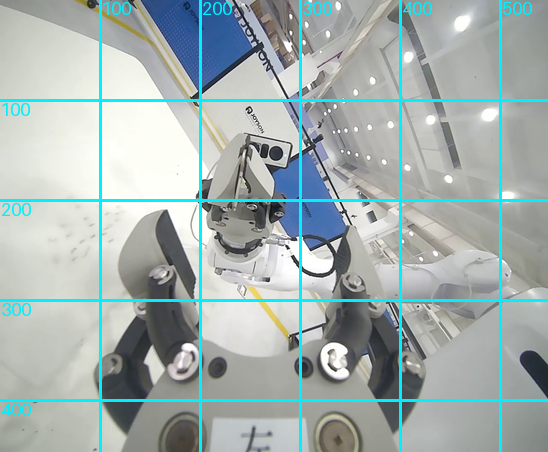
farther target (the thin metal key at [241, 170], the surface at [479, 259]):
surface at [479, 259]
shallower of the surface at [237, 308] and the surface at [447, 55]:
surface at [237, 308]
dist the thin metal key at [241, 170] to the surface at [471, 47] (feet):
16.7
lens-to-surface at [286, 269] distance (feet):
1.1
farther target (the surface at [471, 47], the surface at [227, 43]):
surface at [471, 47]
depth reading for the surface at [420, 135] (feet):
15.7
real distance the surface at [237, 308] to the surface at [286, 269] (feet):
4.7
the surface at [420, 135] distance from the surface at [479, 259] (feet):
19.7
